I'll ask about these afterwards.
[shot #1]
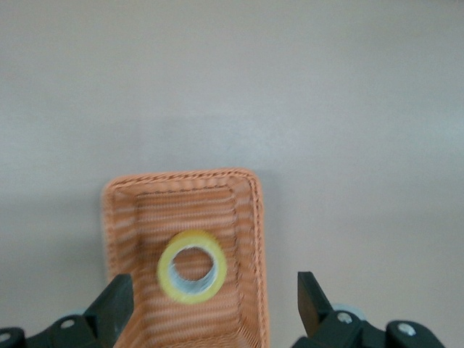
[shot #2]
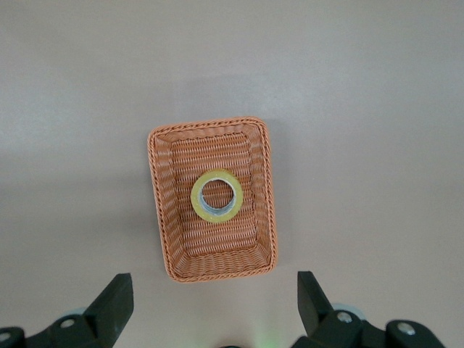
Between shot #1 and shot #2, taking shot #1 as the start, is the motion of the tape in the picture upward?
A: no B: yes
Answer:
B
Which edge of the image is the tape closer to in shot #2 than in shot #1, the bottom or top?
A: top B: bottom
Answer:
A
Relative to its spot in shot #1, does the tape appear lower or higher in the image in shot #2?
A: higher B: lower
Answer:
A
